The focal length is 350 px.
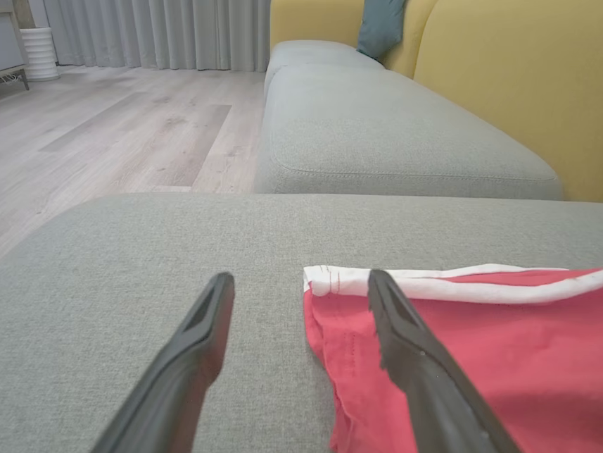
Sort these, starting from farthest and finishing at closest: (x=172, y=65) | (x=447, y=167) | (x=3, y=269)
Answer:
(x=172, y=65) > (x=447, y=167) > (x=3, y=269)

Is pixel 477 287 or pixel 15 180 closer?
pixel 477 287

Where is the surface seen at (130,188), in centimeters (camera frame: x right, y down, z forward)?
(-60.0, -13.3, 120.7)

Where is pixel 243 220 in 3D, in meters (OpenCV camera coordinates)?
(-0.059, -0.005, 0.351)

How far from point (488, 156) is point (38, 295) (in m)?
0.681

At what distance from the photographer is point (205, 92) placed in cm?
256.1

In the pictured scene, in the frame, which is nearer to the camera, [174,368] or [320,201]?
[174,368]

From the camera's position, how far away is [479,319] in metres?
0.224

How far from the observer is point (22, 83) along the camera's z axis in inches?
102.07

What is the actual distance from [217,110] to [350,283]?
2.159 metres

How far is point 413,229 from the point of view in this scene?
0.340m

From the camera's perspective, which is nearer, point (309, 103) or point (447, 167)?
point (447, 167)

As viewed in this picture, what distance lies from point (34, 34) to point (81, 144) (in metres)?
1.746

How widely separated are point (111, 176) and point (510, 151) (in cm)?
127.6

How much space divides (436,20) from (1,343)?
5.062ft

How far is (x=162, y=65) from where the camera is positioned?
3.408 meters

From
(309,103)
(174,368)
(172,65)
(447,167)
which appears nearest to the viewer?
(174,368)

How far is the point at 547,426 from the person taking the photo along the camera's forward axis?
162mm

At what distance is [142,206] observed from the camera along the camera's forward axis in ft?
1.248

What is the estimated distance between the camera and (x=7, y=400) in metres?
0.177

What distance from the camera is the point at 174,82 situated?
2856mm

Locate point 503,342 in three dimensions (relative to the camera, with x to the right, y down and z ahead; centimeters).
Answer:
(12.3, 7.0, 20.3)

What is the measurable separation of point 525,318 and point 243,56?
372.3cm
